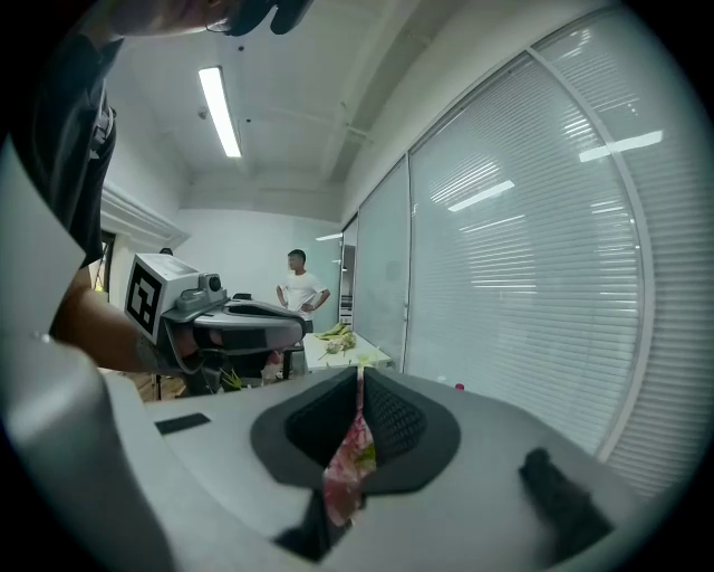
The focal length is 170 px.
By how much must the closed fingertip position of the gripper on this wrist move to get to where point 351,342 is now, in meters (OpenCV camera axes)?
(-0.061, 0.453, 1.339)

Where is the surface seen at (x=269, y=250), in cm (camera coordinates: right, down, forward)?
(-156.8, -59.8, 269.8)

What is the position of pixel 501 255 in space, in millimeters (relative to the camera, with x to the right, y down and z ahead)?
(573, -121, 559)

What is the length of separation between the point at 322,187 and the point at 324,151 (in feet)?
2.451

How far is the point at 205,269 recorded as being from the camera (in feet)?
7.634

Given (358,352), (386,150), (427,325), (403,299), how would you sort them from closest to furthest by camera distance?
(427,325) → (403,299) → (358,352) → (386,150)

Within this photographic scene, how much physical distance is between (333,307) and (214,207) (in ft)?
9.645

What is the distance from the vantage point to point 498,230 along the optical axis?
568mm

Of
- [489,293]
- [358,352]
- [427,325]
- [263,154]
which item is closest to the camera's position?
[489,293]

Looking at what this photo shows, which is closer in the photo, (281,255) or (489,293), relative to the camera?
(489,293)

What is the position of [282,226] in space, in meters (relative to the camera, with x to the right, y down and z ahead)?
(-1.384, -1.063, 2.794)

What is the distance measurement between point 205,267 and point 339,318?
101.61 inches

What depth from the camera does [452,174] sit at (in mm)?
783

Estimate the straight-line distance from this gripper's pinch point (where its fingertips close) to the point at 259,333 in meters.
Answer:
0.088

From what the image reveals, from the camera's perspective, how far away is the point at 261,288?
2622mm

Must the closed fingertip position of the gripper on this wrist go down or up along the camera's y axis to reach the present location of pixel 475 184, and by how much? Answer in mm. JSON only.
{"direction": "up", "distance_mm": 540}

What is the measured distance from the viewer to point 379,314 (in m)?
1.474

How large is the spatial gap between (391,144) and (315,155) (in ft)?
5.908

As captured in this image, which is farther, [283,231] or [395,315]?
[283,231]

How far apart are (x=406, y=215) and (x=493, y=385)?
1.168 meters

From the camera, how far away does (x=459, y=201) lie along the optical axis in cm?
75.7

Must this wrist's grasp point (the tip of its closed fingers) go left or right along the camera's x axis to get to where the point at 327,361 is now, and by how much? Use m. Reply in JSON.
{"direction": "left", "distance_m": 0.219}

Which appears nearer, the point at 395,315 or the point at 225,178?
the point at 395,315

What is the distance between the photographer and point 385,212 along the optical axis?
151.0 centimetres

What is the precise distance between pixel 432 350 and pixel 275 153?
3.588 meters

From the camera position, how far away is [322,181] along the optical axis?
308.8 cm

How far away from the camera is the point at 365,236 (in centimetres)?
193.9
